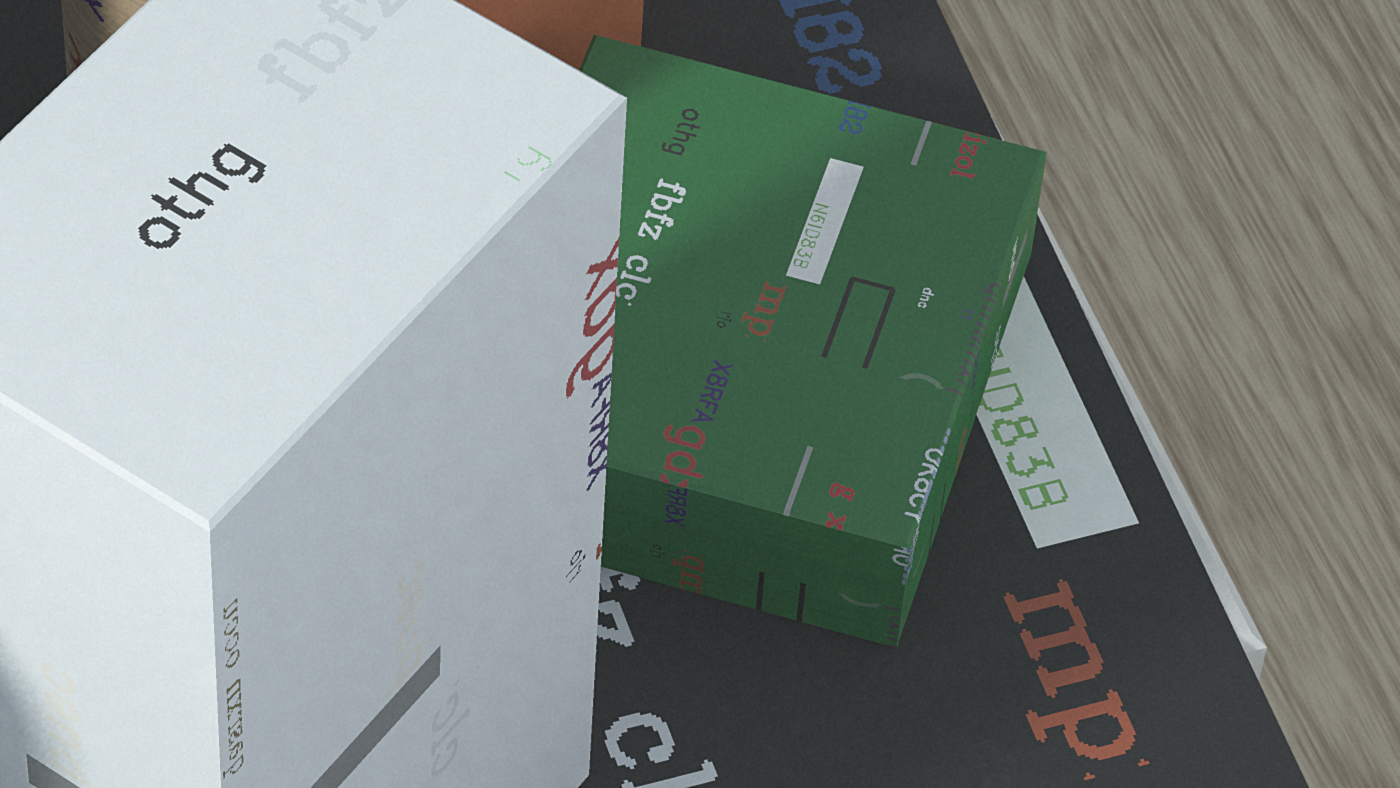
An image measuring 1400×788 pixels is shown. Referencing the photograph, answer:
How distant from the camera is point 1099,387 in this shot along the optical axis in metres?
0.870

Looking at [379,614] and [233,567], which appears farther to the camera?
[379,614]

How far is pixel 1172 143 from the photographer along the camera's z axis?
2.002 m

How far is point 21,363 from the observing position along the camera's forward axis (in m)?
0.658

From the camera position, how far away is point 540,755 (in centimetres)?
79.4

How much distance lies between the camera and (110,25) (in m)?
0.795

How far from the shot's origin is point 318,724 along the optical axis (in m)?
0.709

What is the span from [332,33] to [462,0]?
173 mm

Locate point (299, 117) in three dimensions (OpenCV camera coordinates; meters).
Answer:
(-0.052, -0.036, 0.685)

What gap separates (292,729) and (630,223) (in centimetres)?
17.1

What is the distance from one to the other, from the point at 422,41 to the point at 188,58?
3.1 cm

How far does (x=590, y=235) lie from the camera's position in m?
0.704

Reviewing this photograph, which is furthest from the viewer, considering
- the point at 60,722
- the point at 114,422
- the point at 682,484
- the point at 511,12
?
the point at 511,12

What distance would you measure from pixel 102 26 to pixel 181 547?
0.541 feet

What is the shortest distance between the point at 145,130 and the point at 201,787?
0.087m

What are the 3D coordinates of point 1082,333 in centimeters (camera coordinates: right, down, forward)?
(6.4, -1.0, 87.7)

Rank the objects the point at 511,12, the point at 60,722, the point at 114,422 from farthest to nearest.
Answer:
the point at 511,12
the point at 60,722
the point at 114,422

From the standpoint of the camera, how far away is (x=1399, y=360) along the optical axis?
194.4cm

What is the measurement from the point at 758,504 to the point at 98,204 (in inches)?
6.78

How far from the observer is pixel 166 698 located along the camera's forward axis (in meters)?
0.682

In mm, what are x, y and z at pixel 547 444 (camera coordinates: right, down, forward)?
(-21, 7, 730)
